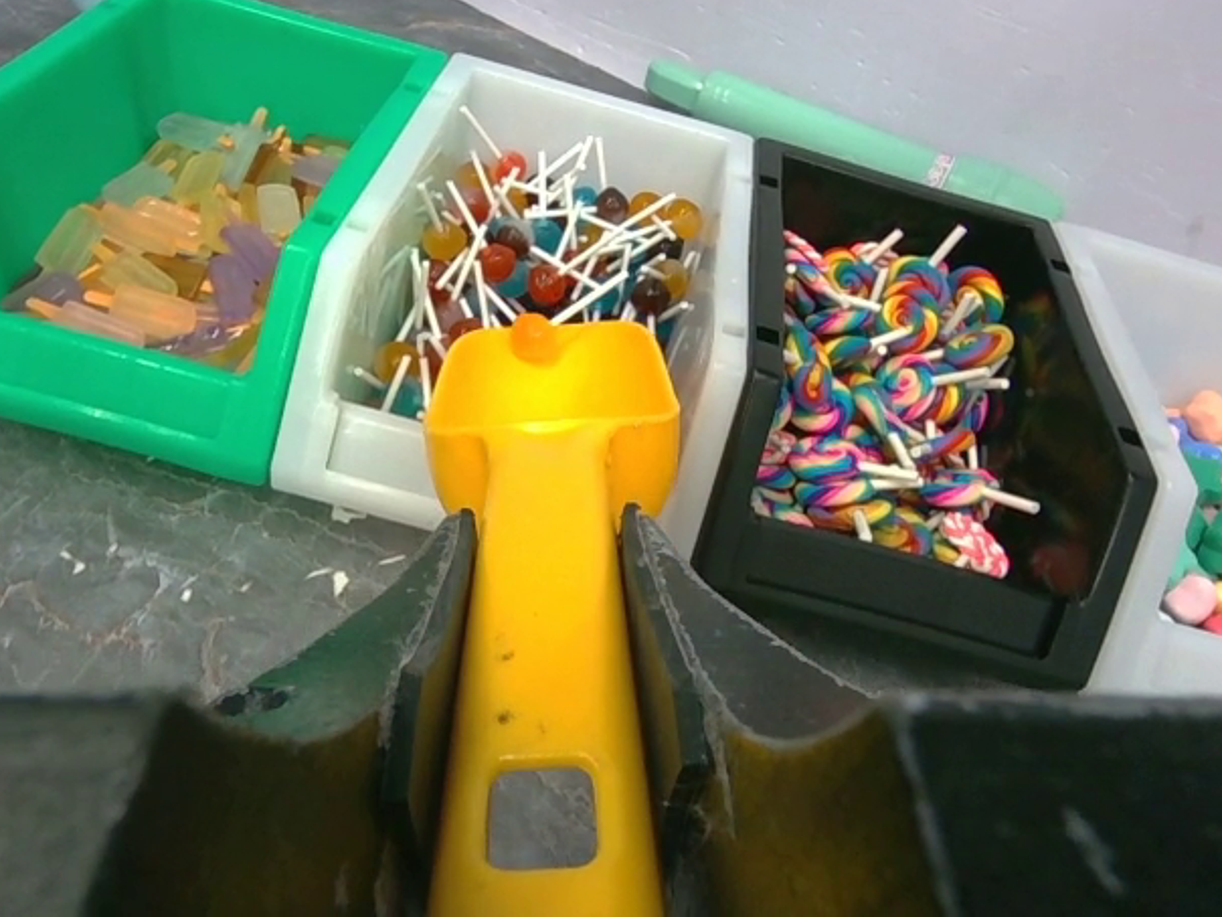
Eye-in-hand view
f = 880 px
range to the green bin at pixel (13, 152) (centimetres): 26.7
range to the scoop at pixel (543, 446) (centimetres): 16.7
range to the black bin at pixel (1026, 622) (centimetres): 24.9
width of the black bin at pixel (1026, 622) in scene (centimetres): 11.9
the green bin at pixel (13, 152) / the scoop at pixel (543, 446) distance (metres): 0.212
